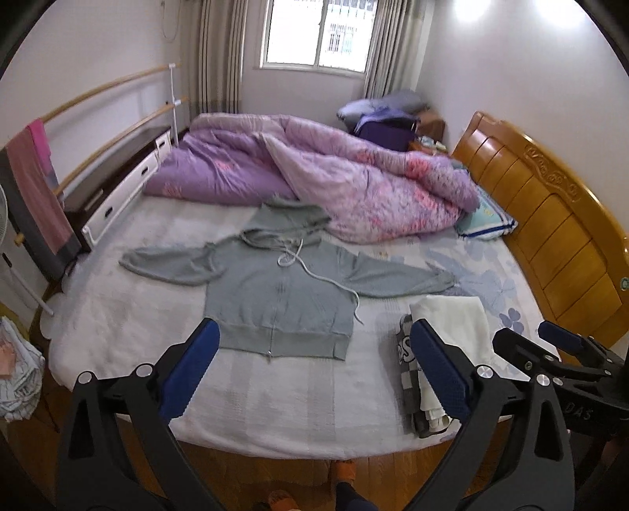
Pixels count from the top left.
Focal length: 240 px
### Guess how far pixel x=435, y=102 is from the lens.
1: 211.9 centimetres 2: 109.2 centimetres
1: 211.9 centimetres

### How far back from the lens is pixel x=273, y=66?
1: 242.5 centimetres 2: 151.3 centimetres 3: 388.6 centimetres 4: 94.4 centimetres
1: 242.5 centimetres

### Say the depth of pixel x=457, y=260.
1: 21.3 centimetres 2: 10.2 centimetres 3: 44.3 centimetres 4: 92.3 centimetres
4: 92.3 centimetres

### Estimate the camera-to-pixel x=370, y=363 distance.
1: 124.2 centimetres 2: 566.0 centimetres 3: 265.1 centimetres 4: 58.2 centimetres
4: 58.2 centimetres

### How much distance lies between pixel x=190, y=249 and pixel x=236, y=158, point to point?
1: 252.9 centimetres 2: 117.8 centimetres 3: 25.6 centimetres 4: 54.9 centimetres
4: 54.9 centimetres

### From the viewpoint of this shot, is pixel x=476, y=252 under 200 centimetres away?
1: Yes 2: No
1: Yes

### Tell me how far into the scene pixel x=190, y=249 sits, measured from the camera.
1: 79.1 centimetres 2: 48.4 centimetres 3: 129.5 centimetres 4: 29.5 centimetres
1: 79.1 centimetres

